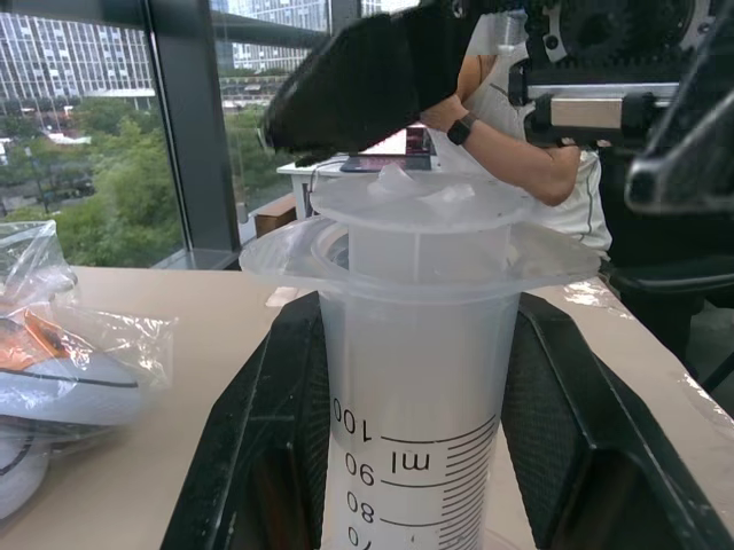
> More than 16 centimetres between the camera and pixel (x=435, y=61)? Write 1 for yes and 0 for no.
0
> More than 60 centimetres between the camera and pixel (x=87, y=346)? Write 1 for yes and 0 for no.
0
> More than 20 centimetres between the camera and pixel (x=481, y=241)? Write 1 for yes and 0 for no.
0
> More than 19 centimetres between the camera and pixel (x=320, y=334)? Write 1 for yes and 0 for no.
0
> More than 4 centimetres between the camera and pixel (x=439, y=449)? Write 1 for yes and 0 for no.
1
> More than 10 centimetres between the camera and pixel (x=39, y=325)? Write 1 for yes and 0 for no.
1
